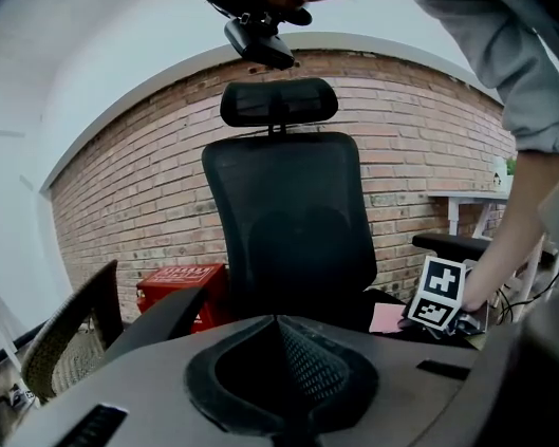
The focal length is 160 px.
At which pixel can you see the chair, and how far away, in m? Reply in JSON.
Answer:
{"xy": [290, 224], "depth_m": 0.480}

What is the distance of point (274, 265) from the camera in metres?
0.461

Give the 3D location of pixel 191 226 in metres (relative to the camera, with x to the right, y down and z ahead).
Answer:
(-0.407, 0.010, 0.678)

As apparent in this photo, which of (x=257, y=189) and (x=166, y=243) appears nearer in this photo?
(x=257, y=189)

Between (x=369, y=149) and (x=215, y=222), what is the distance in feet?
2.411

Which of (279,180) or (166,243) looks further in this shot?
(166,243)

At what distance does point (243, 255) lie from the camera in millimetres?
451

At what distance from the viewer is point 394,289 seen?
2.203 feet

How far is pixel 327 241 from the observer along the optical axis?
1.604ft

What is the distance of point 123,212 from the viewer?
685 millimetres

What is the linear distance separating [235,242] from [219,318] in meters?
0.359

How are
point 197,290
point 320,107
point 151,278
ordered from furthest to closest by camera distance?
point 151,278 > point 320,107 > point 197,290

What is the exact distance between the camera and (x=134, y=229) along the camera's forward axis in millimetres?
695

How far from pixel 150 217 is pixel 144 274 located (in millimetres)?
367

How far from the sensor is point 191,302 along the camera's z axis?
0.212 meters

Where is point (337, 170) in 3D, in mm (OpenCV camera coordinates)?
(199, -183, 524)

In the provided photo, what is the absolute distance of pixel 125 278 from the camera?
0.750 meters

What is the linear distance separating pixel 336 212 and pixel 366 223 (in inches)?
4.76
